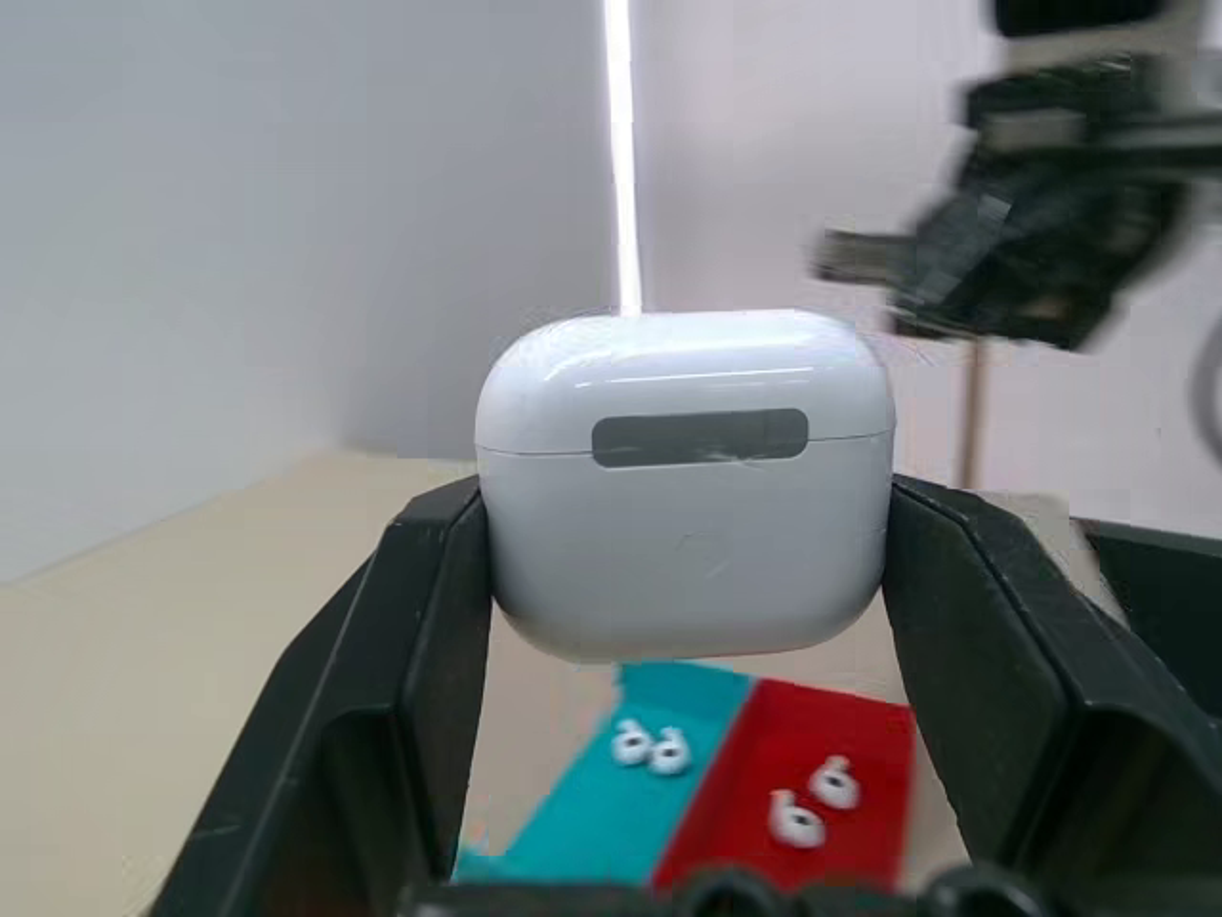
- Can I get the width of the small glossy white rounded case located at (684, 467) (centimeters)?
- Roughly 4.8 centimeters.
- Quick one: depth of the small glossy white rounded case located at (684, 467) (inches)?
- Roughly 3.4 inches.
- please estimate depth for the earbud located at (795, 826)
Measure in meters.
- Roughly 0.305 meters.
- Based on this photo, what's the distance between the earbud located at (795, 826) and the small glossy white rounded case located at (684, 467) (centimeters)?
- Roughly 27.3 centimeters.
